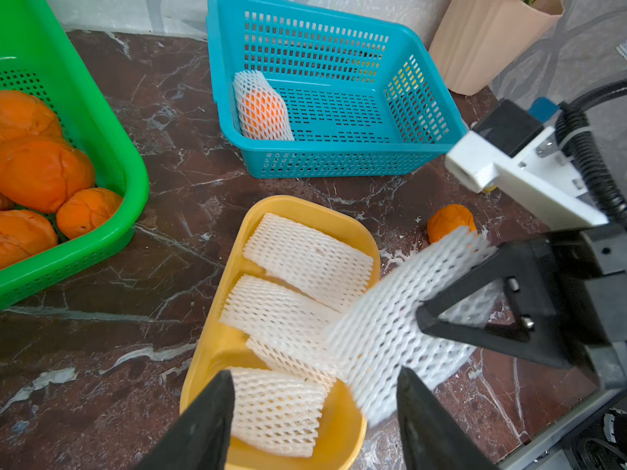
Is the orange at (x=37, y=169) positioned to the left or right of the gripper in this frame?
left

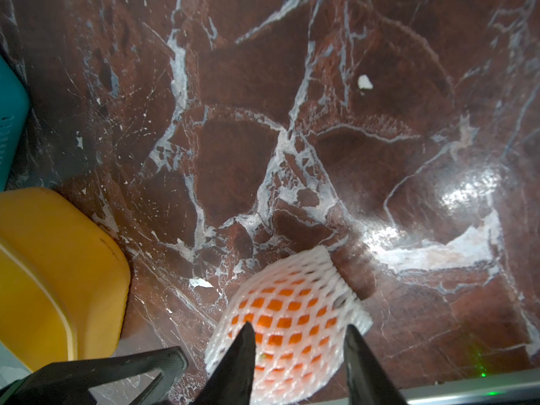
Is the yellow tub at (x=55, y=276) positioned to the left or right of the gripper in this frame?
left

